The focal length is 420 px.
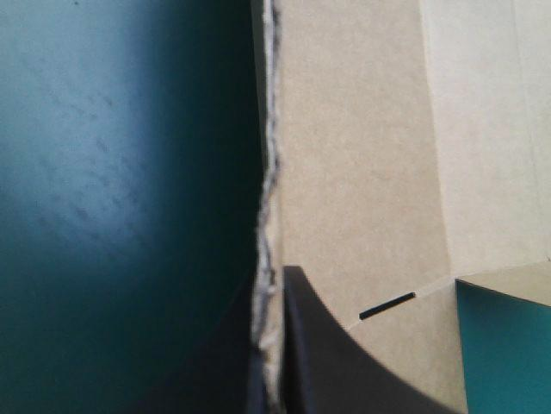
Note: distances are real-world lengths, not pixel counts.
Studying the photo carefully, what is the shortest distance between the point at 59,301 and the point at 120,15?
15.3 cm

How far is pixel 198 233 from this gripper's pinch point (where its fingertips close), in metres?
0.128

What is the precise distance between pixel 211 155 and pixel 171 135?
0.98 inches

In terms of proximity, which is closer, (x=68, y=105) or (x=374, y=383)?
(x=374, y=383)

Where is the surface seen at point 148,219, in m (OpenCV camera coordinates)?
(-0.067, 0.018, 0.230)

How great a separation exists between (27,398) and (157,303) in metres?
0.071

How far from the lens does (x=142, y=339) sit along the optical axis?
22.4 cm

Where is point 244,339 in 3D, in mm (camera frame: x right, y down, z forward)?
(-5, 29, 80)

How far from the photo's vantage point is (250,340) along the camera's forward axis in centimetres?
8.0

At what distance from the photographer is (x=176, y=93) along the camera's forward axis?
0.243m

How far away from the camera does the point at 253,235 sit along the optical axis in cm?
25.3

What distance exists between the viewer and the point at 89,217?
0.719 feet

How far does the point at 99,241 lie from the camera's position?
0.220 meters

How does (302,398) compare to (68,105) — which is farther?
(68,105)

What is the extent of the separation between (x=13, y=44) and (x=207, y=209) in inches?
4.99

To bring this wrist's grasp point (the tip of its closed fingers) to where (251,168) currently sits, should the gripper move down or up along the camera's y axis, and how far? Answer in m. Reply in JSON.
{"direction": "up", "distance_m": 0.042}

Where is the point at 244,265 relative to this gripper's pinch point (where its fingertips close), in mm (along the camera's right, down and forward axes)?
(-18, 15, 129)

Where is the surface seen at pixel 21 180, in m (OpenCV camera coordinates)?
(-0.121, -0.002, 0.209)

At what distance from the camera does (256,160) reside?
0.258 meters

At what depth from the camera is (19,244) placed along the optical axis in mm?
206

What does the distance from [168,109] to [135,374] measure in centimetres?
14.2

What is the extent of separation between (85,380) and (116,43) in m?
0.174

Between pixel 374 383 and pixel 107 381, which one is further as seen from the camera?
pixel 107 381

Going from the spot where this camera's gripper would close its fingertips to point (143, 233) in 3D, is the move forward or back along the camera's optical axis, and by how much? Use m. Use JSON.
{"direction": "forward", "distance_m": 0.109}

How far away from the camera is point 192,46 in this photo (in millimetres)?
249
